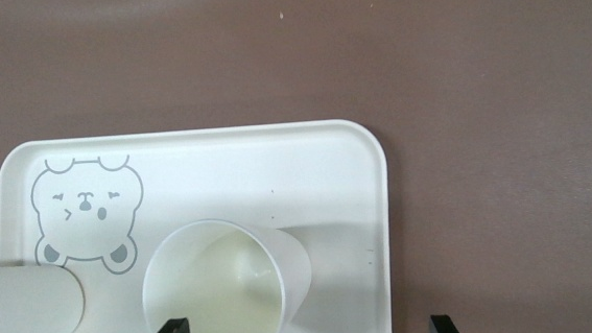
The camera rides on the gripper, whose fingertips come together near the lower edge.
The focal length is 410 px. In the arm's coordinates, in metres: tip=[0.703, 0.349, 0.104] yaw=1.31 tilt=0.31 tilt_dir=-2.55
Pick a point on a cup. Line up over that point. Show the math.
Cup: at (235, 279)
Spot straight below the gripper: (355, 281)
Gap right in the image ≈ -0.085 m
Gap up in the image ≈ 0.000 m
Image right, in the arm's axes = (cos(yaw), sin(yaw)) = (cos(1.31), sin(1.31)) = (0.258, 0.966)
Image up, in the arm's axes = (-sin(yaw), cos(yaw)) = (-0.966, 0.258)
Move = gap right × image right + gap up × image up = -0.085 × (0.258, 0.966) + 0.000 × (-0.966, 0.258) = (-0.022, -0.082) m
Goal = tip + move = (0.703, 0.349) + (-0.022, -0.082) = (0.681, 0.267) m
Length of the move = √((-0.022)² + (-0.082)²) = 0.085 m
Lined up before moving (within 0.02 m)? 0.085 ≥ 0.02, so no
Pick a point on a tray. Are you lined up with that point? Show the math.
Tray: at (309, 180)
Spot straight below the gripper: (355, 281)
Gap right in the image ≈ -0.029 m
Gap up in the image ≈ 0.068 m
Image right, in the arm's axes = (cos(yaw), sin(yaw)) = (cos(1.31), sin(1.31)) = (0.258, 0.966)
Image up, in the arm's axes = (-sin(yaw), cos(yaw)) = (-0.966, 0.258)
Move = gap right × image right + gap up × image up = -0.029 × (0.258, 0.966) + 0.068 × (-0.966, 0.258) = (-0.073, -0.010) m
Goal = tip + move = (0.703, 0.349) + (-0.073, -0.010) = (0.630, 0.339) m
Length of the move = √((-0.073)² + (-0.010)²) = 0.074 m
Lined up (within 0.02 m)? 0.074 ≥ 0.02, so no
